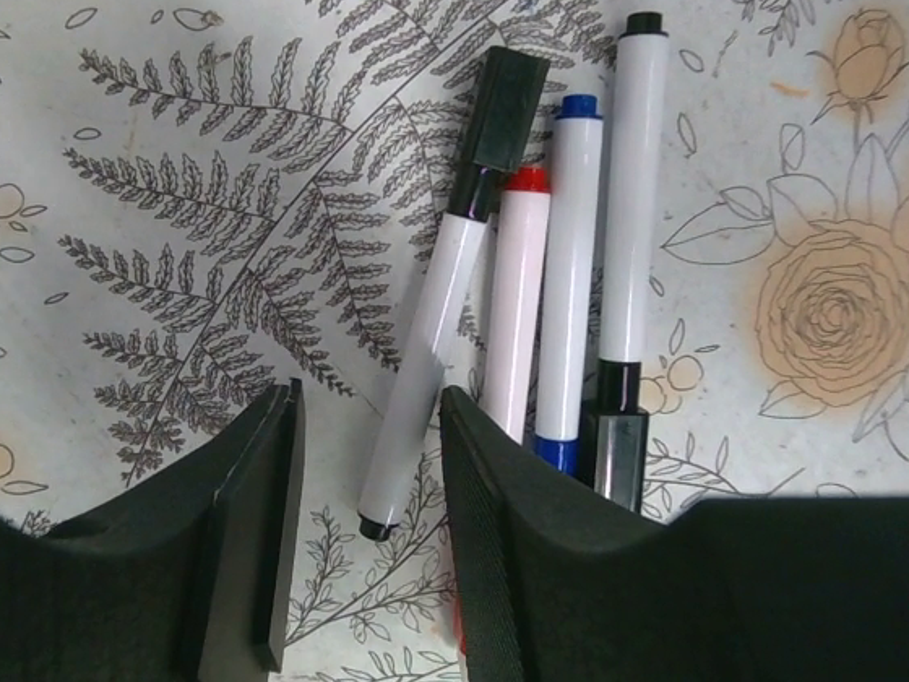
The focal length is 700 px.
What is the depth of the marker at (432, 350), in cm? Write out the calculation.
Actual span ≈ 10.4 cm
Endpoints: (377, 539), (519, 54)
Apparent span = √((519 - 377)² + (539 - 54)²) = 505 px
Depth = focal length × actual span / apparent span = 700 × 10.4 / 505 = 14.4 cm
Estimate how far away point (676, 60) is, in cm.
14.8
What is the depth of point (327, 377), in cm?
15.3
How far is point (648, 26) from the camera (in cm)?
14.0
